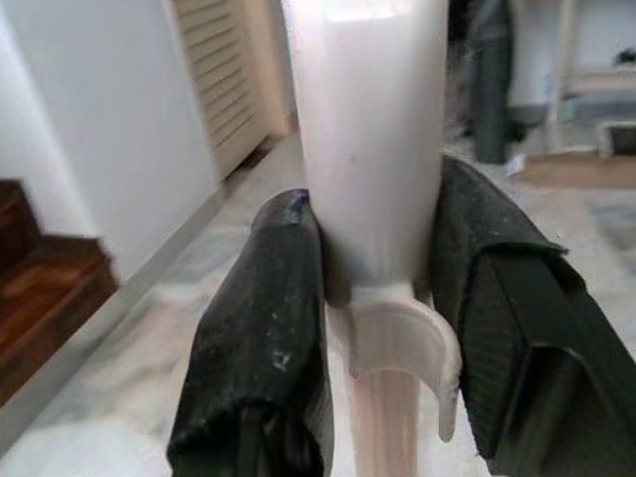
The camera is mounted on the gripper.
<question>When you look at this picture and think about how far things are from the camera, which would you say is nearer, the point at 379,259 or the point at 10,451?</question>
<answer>the point at 379,259</answer>
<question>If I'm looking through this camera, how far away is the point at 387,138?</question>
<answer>69 mm</answer>
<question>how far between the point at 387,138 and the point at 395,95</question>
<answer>6 mm</answer>
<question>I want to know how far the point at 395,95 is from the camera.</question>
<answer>66 mm</answer>
